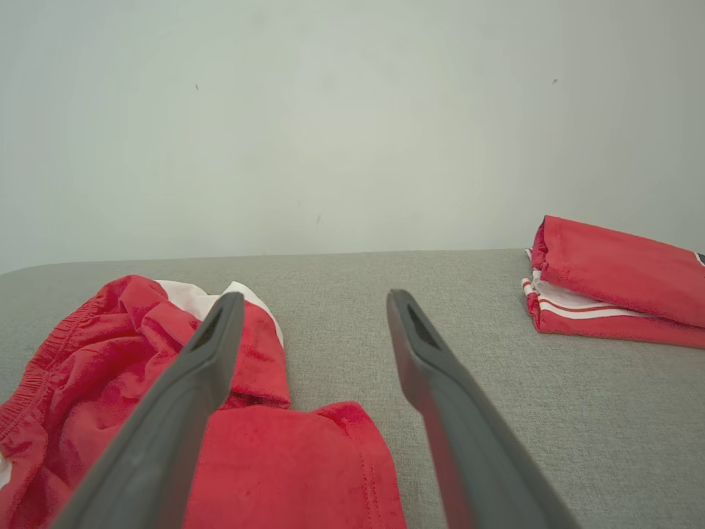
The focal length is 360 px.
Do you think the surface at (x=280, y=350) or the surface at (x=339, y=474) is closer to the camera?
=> The surface at (x=339, y=474)
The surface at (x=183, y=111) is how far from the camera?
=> 60.7 cm
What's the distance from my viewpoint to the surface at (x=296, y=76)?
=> 57.2 cm
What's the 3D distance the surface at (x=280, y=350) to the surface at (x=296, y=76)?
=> 48.2 cm
